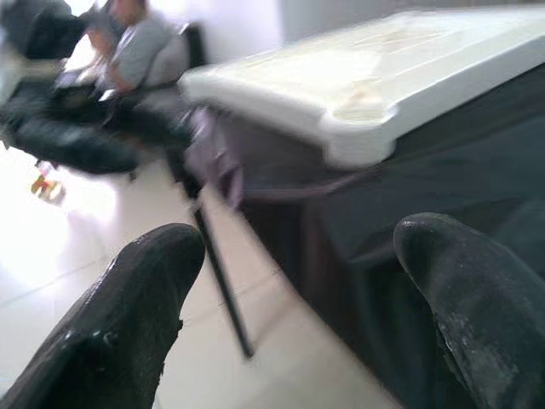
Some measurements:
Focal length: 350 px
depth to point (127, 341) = 62 mm.
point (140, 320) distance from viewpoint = 66 mm.
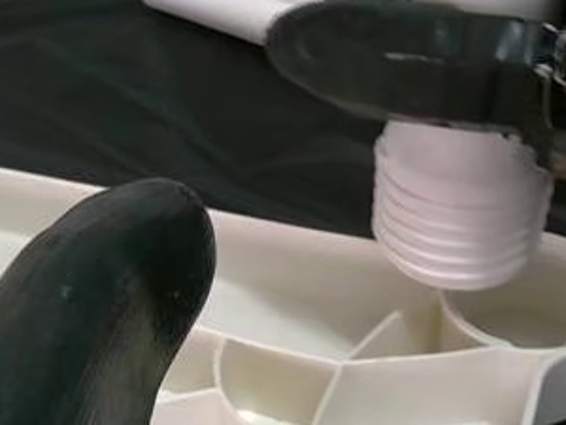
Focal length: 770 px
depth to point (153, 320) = 84 mm.
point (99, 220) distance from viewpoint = 84 mm.
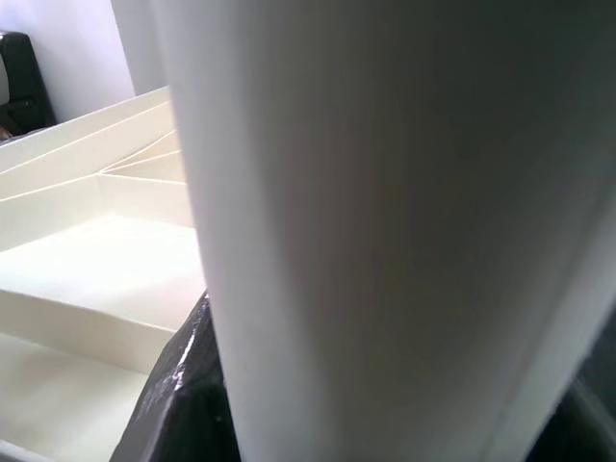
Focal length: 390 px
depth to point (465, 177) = 49 mm.
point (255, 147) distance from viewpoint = 56 mm.
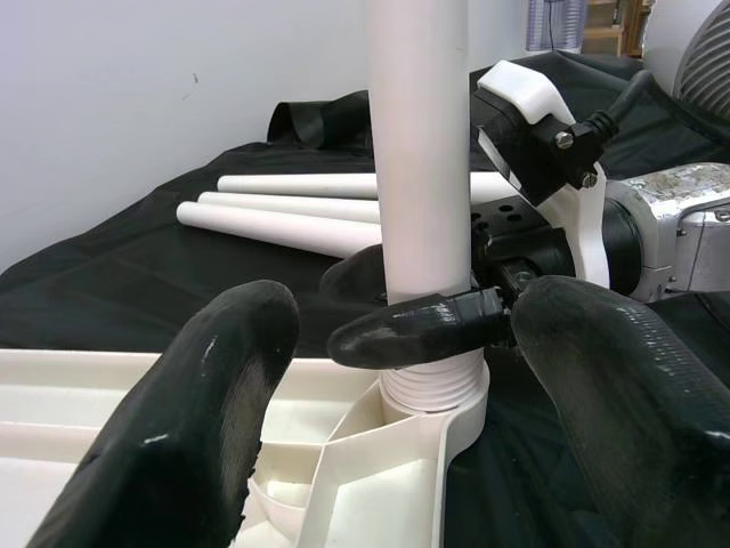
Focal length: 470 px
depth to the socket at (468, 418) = 225 mm.
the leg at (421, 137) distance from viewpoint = 165 mm.
